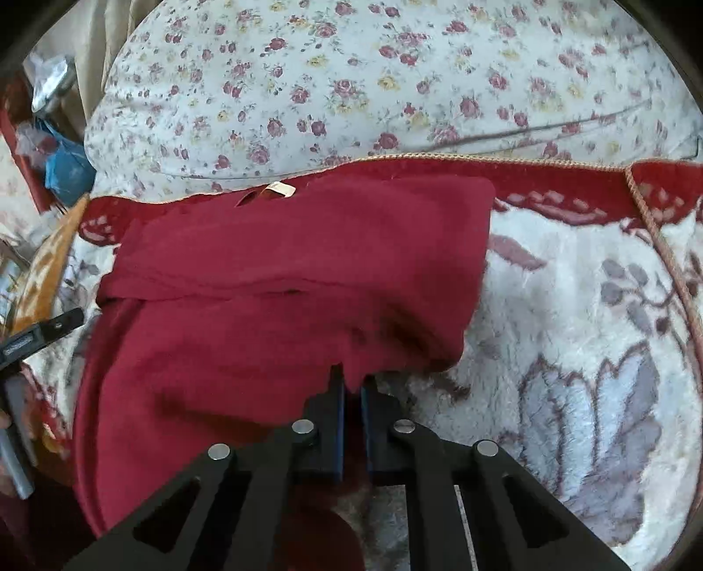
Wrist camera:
the plush white blanket at [571, 307] distance to camera - 0.127 metres.
the flowered quilt at [351, 88] depth estimate - 0.262 metres.
the point at [140, 311] range from camera - 0.196 metres.
estimated depth of the point at [476, 93] - 0.223 metres.
the point at [162, 212] camera range - 0.411 metres.
the plush white blanket at [571, 307]–the flowered quilt at [351, 88] distance - 0.334 metres.
the point at [571, 312] range from camera - 0.125 metres.
the point at [365, 316] depth estimate - 0.127 metres.
